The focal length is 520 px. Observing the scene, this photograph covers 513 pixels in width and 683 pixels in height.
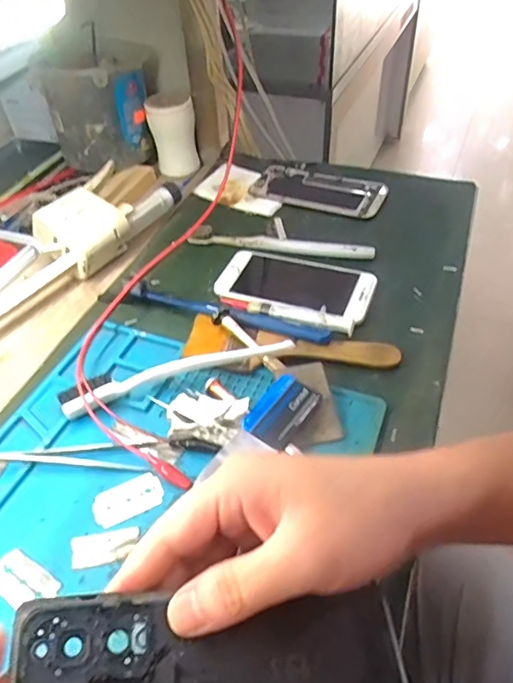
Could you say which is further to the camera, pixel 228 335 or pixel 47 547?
pixel 228 335

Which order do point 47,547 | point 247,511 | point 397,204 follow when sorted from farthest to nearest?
point 397,204 → point 47,547 → point 247,511

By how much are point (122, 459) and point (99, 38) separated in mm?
505

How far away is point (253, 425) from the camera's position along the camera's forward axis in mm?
351

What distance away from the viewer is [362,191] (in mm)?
576

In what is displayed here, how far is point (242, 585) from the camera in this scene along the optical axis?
0.201m

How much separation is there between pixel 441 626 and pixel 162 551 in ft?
1.255

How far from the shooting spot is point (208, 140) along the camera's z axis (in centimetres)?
62.5

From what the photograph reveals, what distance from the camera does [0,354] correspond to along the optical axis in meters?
0.437

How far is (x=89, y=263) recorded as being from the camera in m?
0.475

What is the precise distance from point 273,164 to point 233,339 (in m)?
0.296

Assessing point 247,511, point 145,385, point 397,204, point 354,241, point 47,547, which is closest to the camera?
point 247,511

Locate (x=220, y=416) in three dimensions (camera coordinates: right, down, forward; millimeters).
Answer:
(-25, 51, 359)

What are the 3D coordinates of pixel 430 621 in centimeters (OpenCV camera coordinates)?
(16.3, 26.2, 49.0)

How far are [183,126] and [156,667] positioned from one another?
1.822 ft

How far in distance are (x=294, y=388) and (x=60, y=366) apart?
0.185 m

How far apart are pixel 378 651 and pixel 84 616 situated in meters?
0.126

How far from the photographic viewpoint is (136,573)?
8.52 inches

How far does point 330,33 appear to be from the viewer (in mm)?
1065

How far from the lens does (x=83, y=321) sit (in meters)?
0.457

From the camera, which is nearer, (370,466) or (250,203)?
(370,466)

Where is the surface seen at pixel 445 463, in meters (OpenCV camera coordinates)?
(0.089, 0.058, 0.247)
